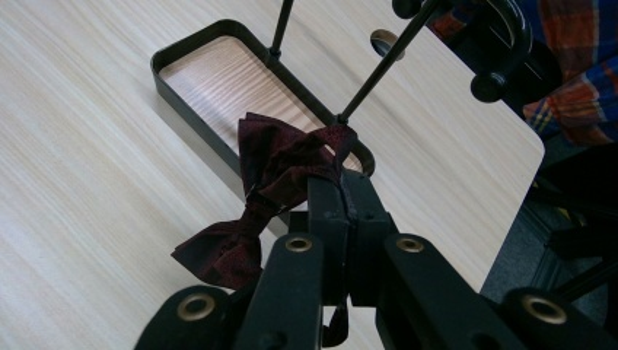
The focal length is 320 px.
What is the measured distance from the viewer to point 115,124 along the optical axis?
25.9 cm

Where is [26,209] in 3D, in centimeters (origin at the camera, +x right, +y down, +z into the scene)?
(-19.6, 2.4, 22.0)

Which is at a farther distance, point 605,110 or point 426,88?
point 605,110

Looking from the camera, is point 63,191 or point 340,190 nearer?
point 340,190

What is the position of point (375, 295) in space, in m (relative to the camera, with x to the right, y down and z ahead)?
(0.017, 0.031, 0.082)

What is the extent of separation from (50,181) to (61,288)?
77 mm

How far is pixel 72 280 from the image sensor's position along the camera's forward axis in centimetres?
21.3

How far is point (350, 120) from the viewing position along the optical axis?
0.34m

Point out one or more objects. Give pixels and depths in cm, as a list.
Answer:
- tray (191, 60): 29.1 cm

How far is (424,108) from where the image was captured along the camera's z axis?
38.0 centimetres

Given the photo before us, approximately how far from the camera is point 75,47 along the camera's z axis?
0.887 ft

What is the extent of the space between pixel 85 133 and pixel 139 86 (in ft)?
0.19

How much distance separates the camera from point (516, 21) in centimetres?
14.4

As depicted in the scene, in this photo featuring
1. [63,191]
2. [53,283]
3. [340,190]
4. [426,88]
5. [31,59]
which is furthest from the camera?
[426,88]

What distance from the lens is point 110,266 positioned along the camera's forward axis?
223 millimetres

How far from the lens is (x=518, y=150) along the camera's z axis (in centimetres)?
40.8

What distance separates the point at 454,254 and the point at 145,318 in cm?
28.0

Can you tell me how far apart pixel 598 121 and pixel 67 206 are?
1053mm
